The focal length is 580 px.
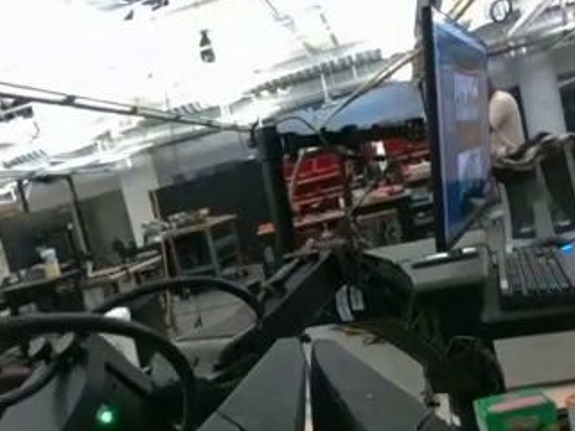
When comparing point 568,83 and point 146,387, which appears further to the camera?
point 568,83

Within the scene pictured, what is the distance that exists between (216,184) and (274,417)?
18.512 ft

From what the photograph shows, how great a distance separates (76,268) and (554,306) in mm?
4320

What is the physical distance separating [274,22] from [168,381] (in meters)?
4.98

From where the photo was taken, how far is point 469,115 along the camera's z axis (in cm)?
132.1

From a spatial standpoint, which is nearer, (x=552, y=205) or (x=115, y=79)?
(x=552, y=205)

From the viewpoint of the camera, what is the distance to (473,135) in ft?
4.39

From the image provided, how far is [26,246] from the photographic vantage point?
186.76 inches

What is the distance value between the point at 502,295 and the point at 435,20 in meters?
0.54

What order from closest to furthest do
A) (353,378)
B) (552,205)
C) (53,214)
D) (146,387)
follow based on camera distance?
(353,378), (146,387), (552,205), (53,214)

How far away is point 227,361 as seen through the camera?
14.25 inches

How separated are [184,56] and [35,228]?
1963 millimetres

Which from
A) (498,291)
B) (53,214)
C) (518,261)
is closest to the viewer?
(498,291)

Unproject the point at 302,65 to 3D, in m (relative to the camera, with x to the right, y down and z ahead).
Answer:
(0.121, -1.298, 5.216)

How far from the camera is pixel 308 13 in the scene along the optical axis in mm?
4977

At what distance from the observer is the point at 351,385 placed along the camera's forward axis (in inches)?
3.27

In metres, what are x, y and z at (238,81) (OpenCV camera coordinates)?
(-0.451, -1.182, 5.281)

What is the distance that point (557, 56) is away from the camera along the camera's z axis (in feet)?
16.95

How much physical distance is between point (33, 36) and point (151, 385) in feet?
15.40

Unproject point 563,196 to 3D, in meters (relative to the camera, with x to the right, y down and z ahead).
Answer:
(1.675, -0.107, 3.663)

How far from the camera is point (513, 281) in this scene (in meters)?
1.25

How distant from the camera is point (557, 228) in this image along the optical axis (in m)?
3.68

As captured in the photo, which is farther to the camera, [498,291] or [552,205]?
[552,205]
